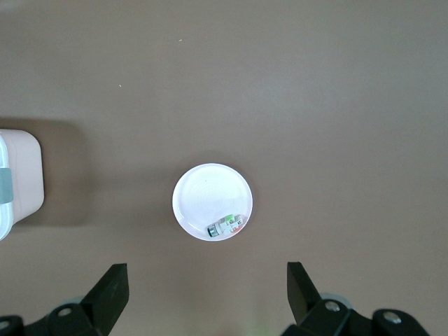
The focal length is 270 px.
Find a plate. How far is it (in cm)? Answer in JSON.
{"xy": [212, 192], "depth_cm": 63.4}
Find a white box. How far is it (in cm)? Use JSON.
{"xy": [21, 157], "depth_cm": 54.5}
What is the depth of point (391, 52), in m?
0.581
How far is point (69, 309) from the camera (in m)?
0.104
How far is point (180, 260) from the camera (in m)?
0.663
